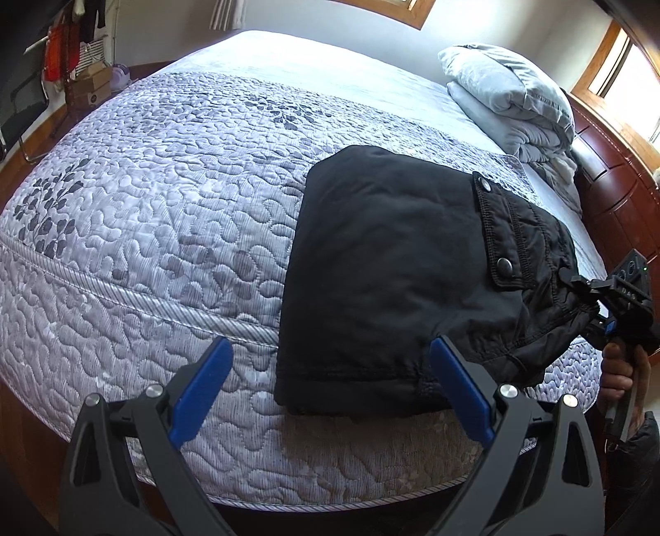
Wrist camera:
farther from camera: the surface at (248, 372) or the surface at (171, 137)? Answer: The surface at (171, 137).
dist the surface at (361, 227) to the surface at (191, 239)? Answer: 15.2cm.
How far off is the surface at (448, 460) from whoever took this picture? Answer: 18.1cm.
